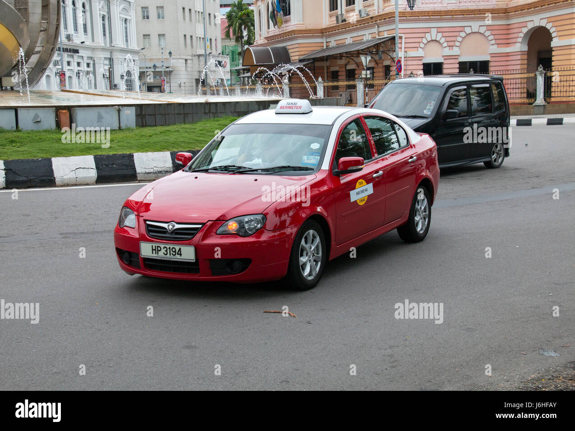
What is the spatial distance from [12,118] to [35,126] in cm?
53

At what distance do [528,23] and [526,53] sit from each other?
2014 millimetres

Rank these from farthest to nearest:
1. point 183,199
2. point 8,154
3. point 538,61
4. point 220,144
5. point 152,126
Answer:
1. point 538,61
2. point 152,126
3. point 8,154
4. point 220,144
5. point 183,199

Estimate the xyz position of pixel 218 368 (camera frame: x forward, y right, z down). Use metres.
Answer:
(4.17, -0.42, 0.93)

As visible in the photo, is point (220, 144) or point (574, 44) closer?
point (220, 144)

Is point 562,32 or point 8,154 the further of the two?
point 562,32

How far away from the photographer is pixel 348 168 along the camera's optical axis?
6.15 m

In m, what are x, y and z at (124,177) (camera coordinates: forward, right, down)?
(12.95, -3.08, -0.72)

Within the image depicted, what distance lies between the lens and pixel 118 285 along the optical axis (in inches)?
239

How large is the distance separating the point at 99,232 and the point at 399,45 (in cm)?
3776

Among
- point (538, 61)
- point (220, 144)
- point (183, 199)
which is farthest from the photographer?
point (538, 61)

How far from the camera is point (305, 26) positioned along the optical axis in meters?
56.9

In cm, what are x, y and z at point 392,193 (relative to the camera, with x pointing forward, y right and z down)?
(706, 108, -23)

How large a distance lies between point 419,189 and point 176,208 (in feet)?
10.5

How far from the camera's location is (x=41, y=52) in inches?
926

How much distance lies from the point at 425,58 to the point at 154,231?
4016 centimetres

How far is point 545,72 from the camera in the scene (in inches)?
1321

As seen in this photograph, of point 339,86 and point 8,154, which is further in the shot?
point 339,86

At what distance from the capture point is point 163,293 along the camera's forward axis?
5.77 m

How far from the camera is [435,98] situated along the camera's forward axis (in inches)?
508

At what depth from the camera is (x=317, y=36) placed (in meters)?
56.3

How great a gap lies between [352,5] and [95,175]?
137ft

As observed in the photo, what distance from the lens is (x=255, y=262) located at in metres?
5.39
